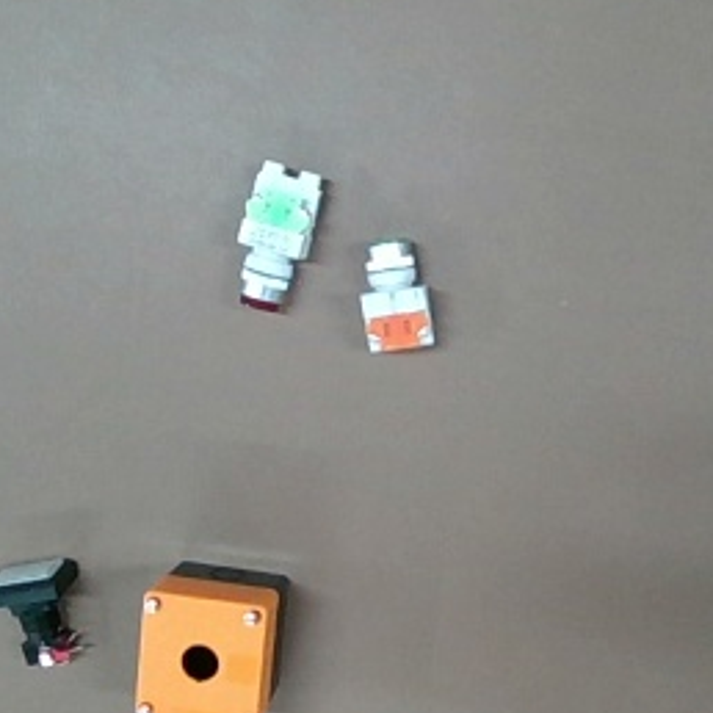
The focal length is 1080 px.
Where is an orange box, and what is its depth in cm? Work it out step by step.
Position in the image: (211, 623)
Endpoints: (142, 636), (276, 655)
Span in the image = √((276 - 142)² + (655 - 636)²) = 135 px
True span ≈ 7.7 cm
Depth = focal length · true span / span in the image = 1080 · 7.7 / 135 = 61.6 cm
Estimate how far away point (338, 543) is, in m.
0.661
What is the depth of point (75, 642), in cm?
67.3
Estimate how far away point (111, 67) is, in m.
0.626
